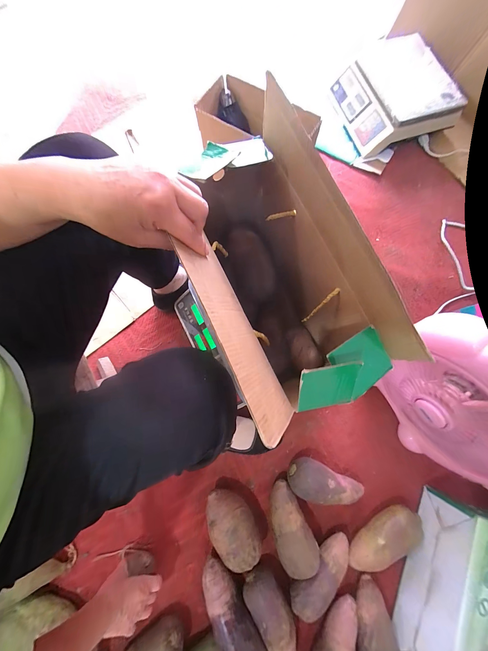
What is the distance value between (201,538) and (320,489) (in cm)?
30.6

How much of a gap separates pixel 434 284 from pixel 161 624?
3.500 feet

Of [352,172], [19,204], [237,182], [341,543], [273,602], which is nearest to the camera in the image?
[19,204]

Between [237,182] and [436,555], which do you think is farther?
[436,555]

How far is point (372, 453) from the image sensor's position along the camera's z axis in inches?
23.78

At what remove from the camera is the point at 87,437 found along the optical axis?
231mm

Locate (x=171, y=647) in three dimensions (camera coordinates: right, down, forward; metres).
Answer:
(-0.141, 0.631, 0.469)

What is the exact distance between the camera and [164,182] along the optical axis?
0.198 metres

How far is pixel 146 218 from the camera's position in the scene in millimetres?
203

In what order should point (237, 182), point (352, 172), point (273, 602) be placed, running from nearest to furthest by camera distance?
point (237, 182), point (273, 602), point (352, 172)

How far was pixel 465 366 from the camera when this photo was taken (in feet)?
1.224

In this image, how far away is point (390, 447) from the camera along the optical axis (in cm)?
60.5

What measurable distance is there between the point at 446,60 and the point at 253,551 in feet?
5.160

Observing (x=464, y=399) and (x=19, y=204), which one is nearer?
(x=19, y=204)

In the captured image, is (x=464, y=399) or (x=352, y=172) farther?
(x=352, y=172)

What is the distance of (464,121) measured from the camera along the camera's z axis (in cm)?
101.1

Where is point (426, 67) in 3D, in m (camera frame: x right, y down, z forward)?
(0.604, -0.854, 0.793)

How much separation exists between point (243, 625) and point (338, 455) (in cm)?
38.0

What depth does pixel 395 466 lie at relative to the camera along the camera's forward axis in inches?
23.49

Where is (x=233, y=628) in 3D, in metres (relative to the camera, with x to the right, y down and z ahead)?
(-0.021, 0.597, 0.473)

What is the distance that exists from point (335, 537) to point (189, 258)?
679 millimetres

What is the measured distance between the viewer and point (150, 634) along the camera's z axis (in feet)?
1.617

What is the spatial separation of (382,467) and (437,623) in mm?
249
